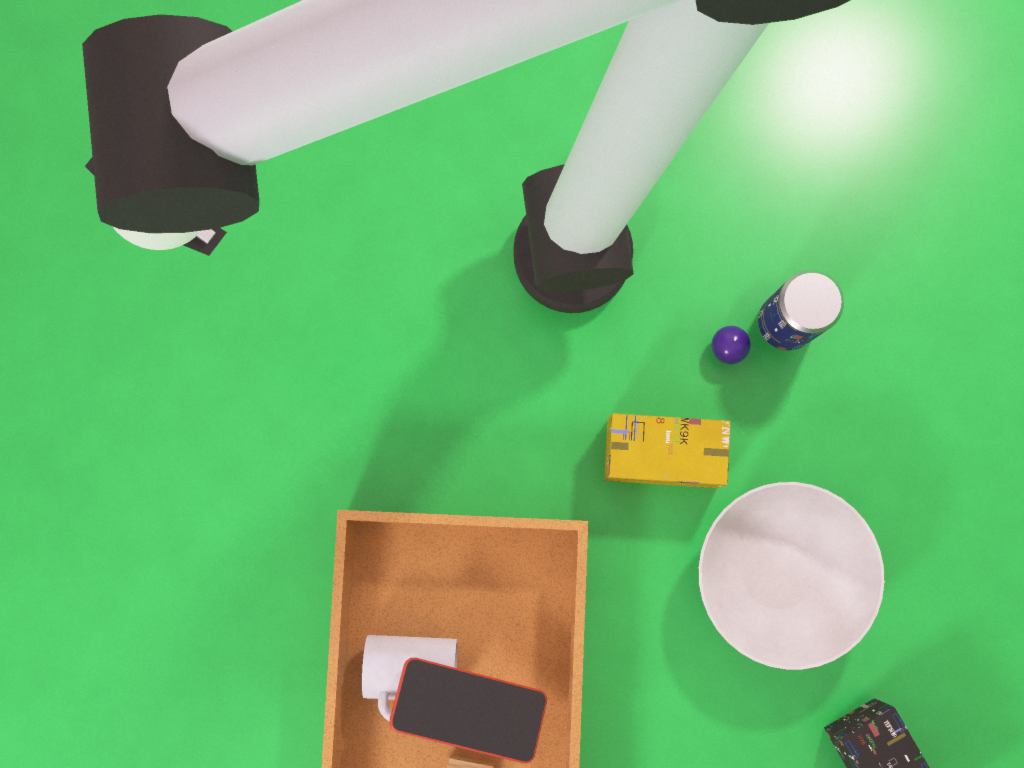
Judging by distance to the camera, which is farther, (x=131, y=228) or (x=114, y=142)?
(x=131, y=228)

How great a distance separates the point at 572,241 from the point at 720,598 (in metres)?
0.424

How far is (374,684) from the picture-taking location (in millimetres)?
1273

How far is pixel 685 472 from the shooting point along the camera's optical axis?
1294 mm

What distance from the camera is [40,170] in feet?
4.624

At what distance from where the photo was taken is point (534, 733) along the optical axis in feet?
4.175

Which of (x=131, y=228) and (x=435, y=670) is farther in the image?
(x=435, y=670)

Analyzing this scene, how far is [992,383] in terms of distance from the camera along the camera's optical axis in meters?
1.375

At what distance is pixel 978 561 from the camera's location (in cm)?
135.1

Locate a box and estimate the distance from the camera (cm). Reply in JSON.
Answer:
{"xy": [667, 450], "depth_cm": 129.7}

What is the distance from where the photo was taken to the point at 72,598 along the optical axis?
134.9 centimetres

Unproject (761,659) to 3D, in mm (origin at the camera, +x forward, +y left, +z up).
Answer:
(1274, -257, -283)

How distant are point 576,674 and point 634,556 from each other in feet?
0.510

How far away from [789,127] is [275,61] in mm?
844

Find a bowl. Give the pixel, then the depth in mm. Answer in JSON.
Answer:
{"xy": [791, 575], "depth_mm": 1346}

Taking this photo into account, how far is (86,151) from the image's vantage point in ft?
4.633

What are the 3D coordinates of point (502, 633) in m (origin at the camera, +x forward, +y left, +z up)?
(1.340, 0.010, -0.270)

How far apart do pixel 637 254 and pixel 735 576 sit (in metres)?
0.372
